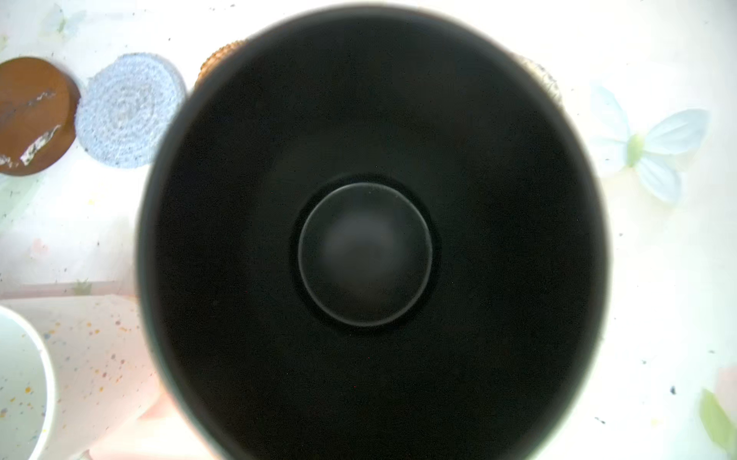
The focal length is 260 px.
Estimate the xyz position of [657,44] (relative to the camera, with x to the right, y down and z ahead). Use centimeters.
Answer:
(26.4, -16.7, 23.1)

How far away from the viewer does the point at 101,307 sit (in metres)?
0.159

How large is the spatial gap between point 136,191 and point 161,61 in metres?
0.119

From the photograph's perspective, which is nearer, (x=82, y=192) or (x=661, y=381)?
(x=661, y=381)

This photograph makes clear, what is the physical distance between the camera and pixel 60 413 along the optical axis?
119 millimetres

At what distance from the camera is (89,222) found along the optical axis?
0.769 ft

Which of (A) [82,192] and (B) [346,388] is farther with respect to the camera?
(A) [82,192]

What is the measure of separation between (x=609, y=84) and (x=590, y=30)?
5.1 centimetres

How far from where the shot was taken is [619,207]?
0.214 m

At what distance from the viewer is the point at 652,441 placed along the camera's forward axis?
0.193m

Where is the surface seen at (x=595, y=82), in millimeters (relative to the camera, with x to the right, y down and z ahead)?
(208, -134, 229)

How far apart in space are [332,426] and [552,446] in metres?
0.224

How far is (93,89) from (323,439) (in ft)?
1.166

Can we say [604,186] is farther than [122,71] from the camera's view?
No

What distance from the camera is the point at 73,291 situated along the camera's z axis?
8.94 inches

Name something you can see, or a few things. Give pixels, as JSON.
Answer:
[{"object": "black cup", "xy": [367, 246]}]

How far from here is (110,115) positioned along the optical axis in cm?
23.9

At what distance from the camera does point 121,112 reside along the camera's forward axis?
239 mm
